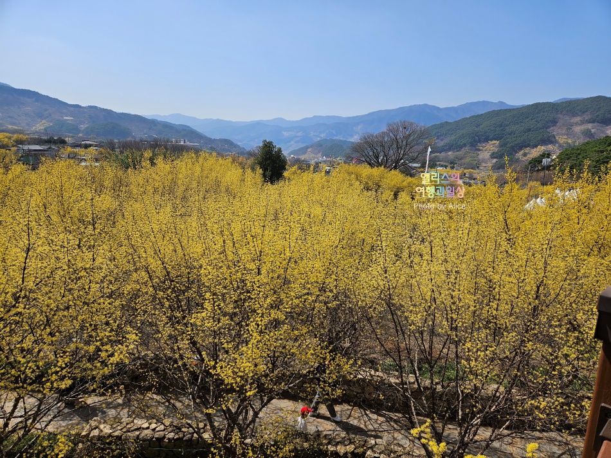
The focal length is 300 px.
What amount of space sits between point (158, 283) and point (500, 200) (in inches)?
494

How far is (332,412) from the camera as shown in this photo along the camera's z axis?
879 cm

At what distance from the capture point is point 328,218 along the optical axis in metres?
13.1

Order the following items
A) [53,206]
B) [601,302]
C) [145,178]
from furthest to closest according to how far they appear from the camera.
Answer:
[145,178]
[53,206]
[601,302]

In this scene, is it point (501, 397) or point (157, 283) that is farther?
point (157, 283)

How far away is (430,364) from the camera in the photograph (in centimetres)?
733

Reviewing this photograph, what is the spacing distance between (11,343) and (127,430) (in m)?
3.60

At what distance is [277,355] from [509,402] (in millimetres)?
5358

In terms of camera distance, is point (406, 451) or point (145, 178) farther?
point (145, 178)

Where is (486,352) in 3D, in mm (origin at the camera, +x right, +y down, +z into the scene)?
(4037, 2761, 6742)

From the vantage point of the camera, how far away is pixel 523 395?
7.56 meters

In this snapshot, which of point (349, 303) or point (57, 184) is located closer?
point (349, 303)

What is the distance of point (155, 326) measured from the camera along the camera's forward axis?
8.47 metres

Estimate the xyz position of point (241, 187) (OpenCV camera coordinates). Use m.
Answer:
(-4.56, -2.96, 21.56)

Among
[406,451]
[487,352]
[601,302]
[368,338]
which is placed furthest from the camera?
[368,338]

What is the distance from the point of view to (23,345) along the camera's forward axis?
5.88 m

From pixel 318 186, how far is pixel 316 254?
13.1 m

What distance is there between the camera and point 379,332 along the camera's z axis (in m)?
9.30

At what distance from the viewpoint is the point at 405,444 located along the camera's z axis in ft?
26.8

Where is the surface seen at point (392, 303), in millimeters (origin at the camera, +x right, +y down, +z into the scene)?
(2605, 2221, 9039)

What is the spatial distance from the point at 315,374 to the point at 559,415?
6.36 metres

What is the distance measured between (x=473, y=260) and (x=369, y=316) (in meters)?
3.34

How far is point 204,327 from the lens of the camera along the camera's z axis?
7469 millimetres
